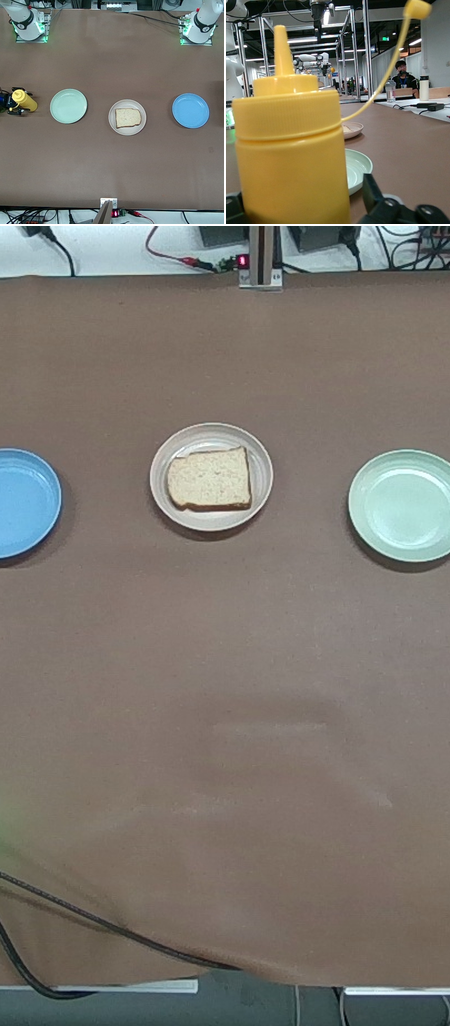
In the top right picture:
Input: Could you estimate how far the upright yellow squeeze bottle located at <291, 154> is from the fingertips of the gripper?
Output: Roughly 100 mm.
